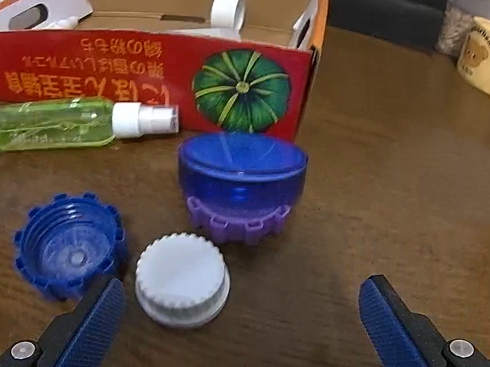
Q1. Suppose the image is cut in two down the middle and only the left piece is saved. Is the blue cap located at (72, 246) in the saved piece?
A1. yes

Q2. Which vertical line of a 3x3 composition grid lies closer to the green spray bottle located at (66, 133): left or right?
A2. left

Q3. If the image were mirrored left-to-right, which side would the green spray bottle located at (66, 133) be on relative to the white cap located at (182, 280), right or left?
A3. right

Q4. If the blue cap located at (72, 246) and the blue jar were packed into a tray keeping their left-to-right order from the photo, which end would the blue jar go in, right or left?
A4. right

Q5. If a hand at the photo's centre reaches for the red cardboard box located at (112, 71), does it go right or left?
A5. left

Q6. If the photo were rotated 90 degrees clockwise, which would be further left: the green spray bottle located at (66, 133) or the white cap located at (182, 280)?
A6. the white cap

